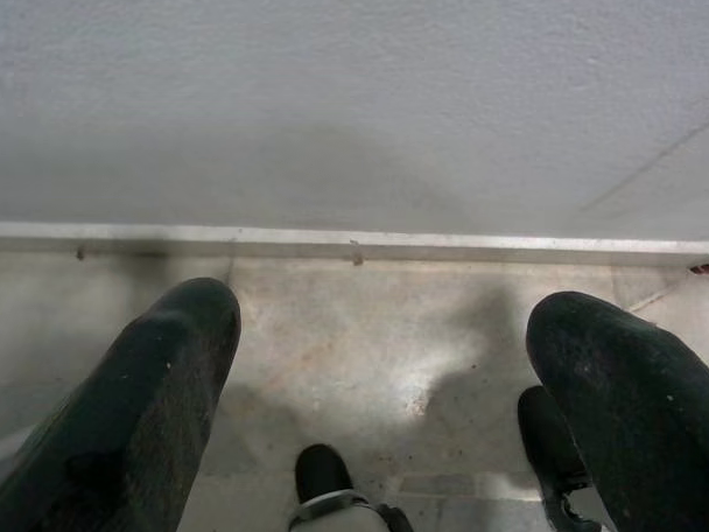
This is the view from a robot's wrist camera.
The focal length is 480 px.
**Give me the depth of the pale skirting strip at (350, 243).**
~59.3 cm

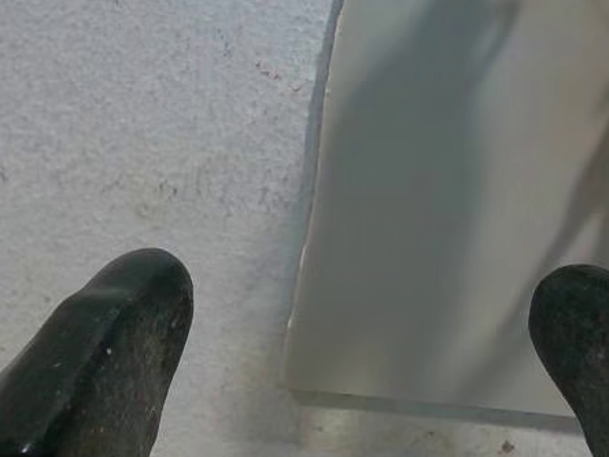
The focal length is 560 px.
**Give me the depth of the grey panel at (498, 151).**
~17.3 cm

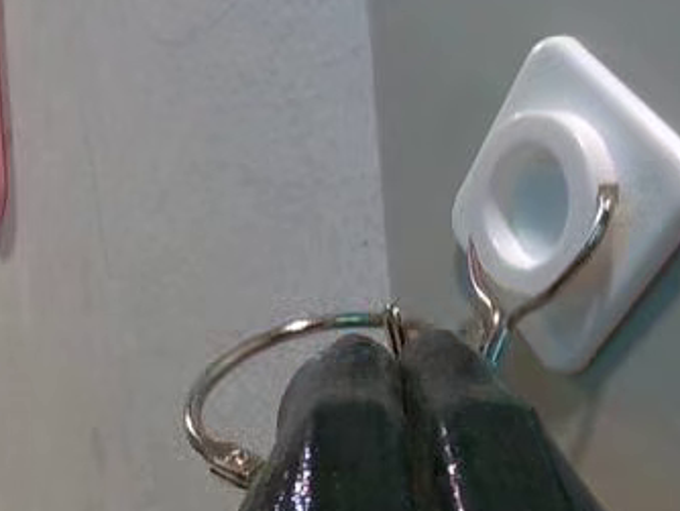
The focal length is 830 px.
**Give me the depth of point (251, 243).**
~22.1 cm

